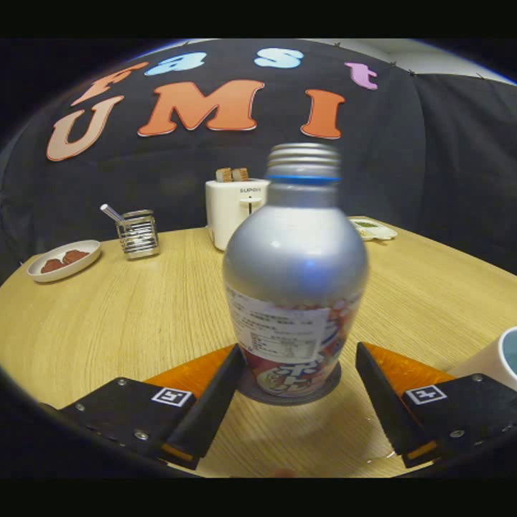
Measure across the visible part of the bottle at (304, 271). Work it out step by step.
Actual size ≈ 6.2 cm
Opposite edges: (224, 283), (368, 263)
Size in pixels = √((368 - 224)² + (283 - 263)²) = 145 px
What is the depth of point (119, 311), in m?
0.23
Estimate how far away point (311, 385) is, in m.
0.14
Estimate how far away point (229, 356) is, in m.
0.13
